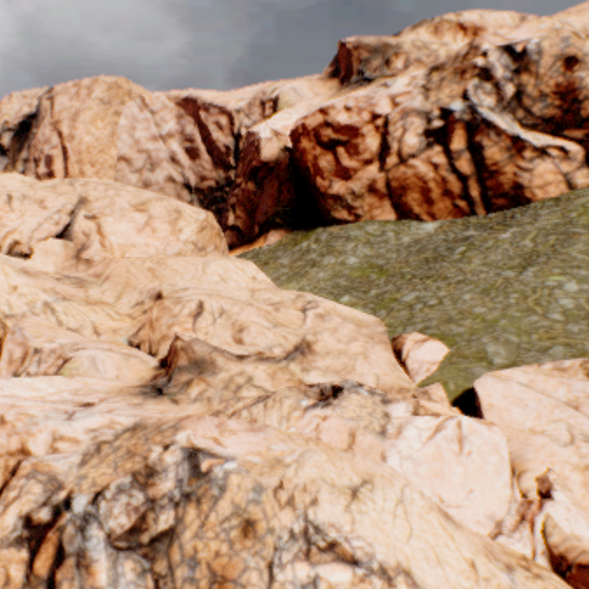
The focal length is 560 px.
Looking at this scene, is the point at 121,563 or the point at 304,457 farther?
the point at 304,457

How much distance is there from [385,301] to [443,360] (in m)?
9.50

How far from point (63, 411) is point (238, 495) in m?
6.56

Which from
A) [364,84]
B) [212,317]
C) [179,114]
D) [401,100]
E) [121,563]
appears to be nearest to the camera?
[121,563]

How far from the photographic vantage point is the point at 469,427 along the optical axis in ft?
60.1

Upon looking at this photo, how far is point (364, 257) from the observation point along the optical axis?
149 feet

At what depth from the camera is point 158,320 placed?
94.0 ft

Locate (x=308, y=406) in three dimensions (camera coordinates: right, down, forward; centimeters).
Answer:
(39, 371, 1857)

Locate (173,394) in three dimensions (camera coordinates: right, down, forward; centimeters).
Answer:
(-500, 407, 2241)

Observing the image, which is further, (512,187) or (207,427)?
(512,187)

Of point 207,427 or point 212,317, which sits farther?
point 212,317

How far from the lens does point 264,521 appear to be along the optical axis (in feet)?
39.3

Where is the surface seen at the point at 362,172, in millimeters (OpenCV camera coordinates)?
(5885, -10986, 51350)

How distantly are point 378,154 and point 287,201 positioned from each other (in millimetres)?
11035

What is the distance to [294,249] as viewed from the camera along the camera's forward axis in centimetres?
5120

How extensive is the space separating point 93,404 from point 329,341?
11956 mm

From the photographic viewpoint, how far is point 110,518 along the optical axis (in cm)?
1238

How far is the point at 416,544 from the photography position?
13.2 metres

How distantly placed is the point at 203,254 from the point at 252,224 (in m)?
15.3

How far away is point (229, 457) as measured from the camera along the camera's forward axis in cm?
1346

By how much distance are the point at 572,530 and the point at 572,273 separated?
19884mm

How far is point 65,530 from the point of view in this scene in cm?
1204

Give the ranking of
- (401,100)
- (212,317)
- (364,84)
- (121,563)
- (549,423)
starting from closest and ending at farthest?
(121,563)
(549,423)
(212,317)
(401,100)
(364,84)
